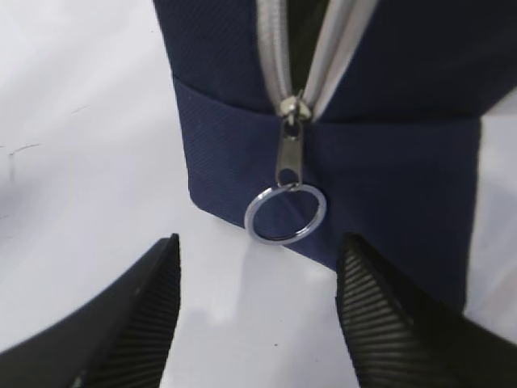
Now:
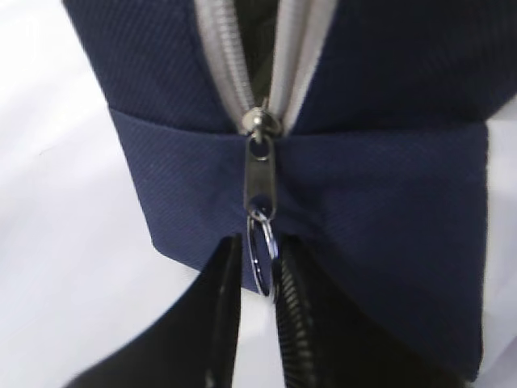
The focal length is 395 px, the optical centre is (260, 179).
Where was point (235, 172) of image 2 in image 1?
[268, 144]
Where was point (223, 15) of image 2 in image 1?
[277, 22]
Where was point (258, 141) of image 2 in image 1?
[291, 124]
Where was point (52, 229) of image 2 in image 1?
[90, 181]
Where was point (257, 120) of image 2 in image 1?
[292, 107]
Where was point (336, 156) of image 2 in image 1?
[352, 137]
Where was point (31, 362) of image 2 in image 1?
[77, 290]
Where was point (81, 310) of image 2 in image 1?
[119, 251]
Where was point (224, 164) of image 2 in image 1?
[260, 137]
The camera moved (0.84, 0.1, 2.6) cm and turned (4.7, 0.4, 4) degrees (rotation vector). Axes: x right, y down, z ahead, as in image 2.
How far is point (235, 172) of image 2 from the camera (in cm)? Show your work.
Same point in image 1: (268, 144)
Lens distortion: small
Without the rotation = (268, 144) rotated by (-4.7, -0.4, -4) degrees = (264, 176)
Shift in x = 264 - 235 = 29 px
Pixels from centre = 264 - 260 = 4 px
Depth = (focal length * move right - pixels from centre * move ahead) / shift = (395 * 0.84 - 4 * 2.6) / 29 = (331.8 - 10.4) / 29 = 321.4 / 29 = 11.1 cm
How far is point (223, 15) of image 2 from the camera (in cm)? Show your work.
Same point in image 1: (277, 22)
Lens distortion: small
Without the rotation = (277, 22) rotated by (-4.7, -0.4, -4) degrees = (264, 58)
Shift in y = 58 - 15 = 43 px
Pixels from centre = 58 - 179 = -121 px
Depth = (focal length * move down - pixels from centre * move ahead) / shift = (395 * 0.1 - (-121) * 2.6) / 43 = (39.5 - (-314.6)) / 43 = 354.1 / 43 = 8.2 cm
